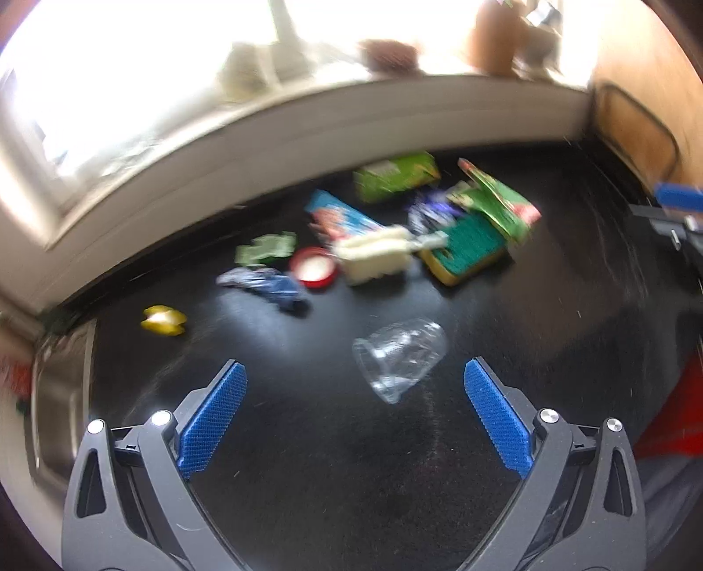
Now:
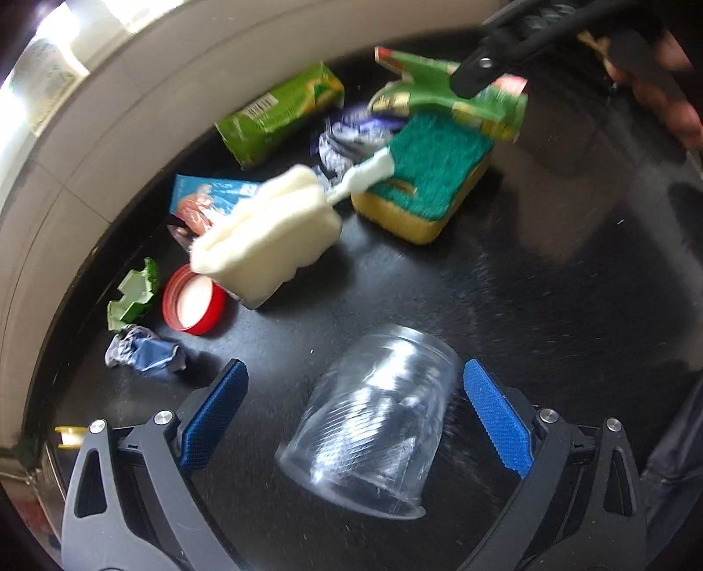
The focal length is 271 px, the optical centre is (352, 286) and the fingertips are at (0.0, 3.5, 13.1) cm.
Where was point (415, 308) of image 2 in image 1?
[431, 315]
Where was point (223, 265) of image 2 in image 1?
[353, 258]
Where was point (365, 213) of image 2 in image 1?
[424, 260]
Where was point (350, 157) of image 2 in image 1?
[427, 226]
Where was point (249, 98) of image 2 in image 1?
[378, 156]
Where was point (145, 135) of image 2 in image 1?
[307, 153]
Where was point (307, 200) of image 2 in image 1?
[400, 245]
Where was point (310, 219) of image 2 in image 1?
[398, 254]
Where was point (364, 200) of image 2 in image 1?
[426, 254]
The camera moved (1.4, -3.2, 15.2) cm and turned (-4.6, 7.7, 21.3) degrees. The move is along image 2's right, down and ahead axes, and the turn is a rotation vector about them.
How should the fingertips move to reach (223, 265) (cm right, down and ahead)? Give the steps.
In image 1: (353, 258)
Lens distortion: too large to triangulate
Depth ≈ 12.6 cm
Right of the camera ≈ -6.5 cm
Down from the camera ≈ -1.1 cm
From the fingertips = (right, down, depth) - fingertips = (-6.5, -1.1, 12.6) - (0.0, 3.5, 13.1) = (-6.5, -4.6, -0.5) cm
Between the fingers? no
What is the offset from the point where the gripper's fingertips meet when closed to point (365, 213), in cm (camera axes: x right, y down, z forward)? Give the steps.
In image 1: (424, 260)
Lens distortion: small
Without the rotation = (424, 260) rotated by (4.6, -7.7, -21.3) degrees = (370, 222)
Shift in y = 222 - 213 = 9 px, too small to triangulate
Depth ≈ 16.8 cm
Right of the camera ≈ 0.8 cm
Down from the camera ≈ -4.7 cm
From the fingertips = (right, down, depth) - fingertips = (0.8, -4.7, 16.8) - (0.0, 3.5, 13.1) = (0.8, -8.2, 3.7) cm
Between the fingers? no
